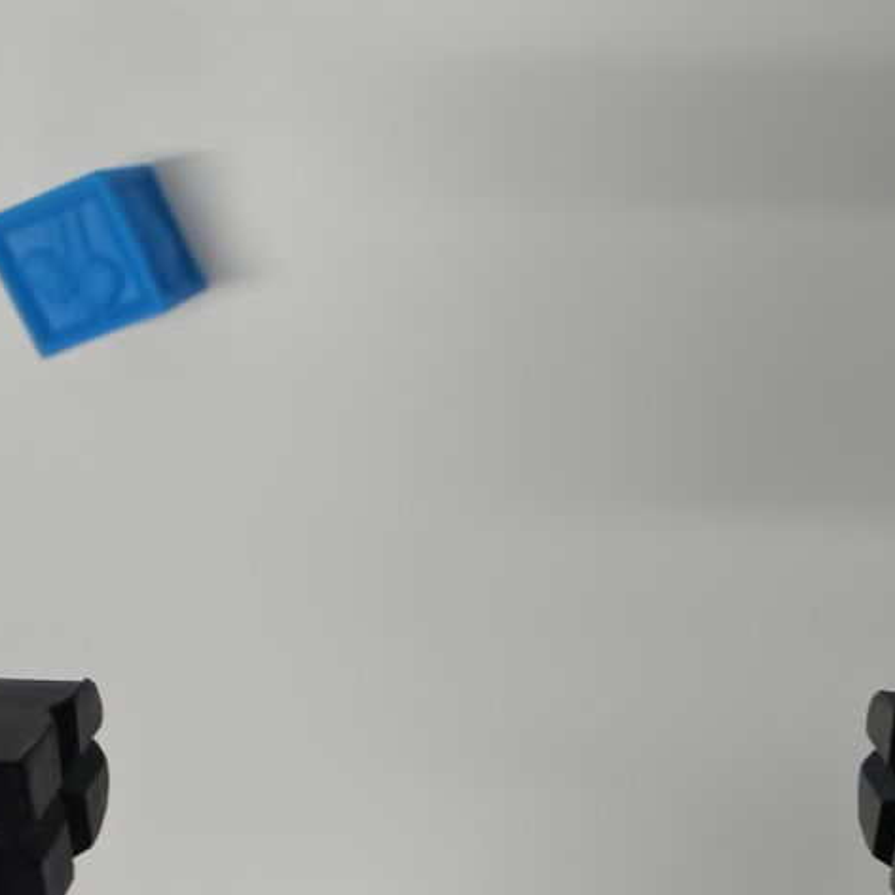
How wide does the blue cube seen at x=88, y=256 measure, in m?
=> About 0.071 metres, judging by the image.
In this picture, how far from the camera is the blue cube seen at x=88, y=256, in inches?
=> The blue cube seen at x=88, y=256 sits about 14.1 inches away.
